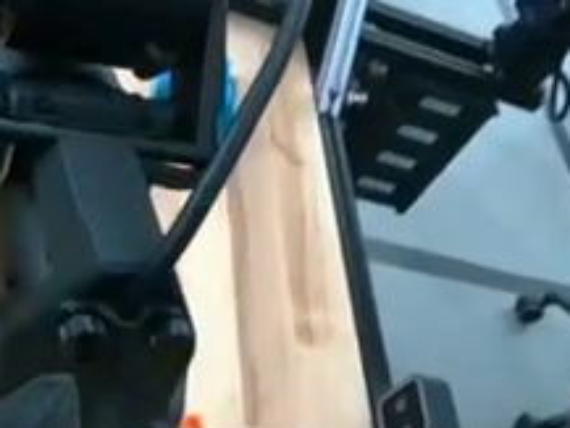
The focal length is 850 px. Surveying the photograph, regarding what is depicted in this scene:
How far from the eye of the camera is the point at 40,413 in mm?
90

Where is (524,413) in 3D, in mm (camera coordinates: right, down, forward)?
(514, 432, 1828)

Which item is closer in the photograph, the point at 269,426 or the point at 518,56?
the point at 269,426

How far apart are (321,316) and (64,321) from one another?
39.4 cm

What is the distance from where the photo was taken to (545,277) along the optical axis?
85.61 inches

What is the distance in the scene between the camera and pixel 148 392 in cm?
24.7

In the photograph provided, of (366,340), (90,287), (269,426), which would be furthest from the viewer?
(366,340)

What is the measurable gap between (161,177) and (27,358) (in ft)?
0.24

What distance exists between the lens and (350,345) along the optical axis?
1.971 feet

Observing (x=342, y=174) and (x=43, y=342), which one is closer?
(x=43, y=342)

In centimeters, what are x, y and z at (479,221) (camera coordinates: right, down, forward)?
(49.5, 2.4, 220.1)

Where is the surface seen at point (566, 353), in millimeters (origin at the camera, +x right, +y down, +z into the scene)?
(662, 331, 2015)

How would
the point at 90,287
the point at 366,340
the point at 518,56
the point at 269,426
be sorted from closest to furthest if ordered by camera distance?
the point at 90,287 < the point at 269,426 < the point at 366,340 < the point at 518,56

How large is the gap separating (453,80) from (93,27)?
2.206ft

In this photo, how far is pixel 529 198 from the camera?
2381mm

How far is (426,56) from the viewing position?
2.866ft

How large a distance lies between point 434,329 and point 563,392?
34.3cm

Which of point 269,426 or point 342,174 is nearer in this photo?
point 269,426

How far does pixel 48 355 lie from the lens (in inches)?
8.93

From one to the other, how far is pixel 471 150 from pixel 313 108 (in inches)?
67.59

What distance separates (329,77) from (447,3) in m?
2.28

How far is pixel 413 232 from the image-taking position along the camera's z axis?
205.1cm

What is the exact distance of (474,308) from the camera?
1973mm
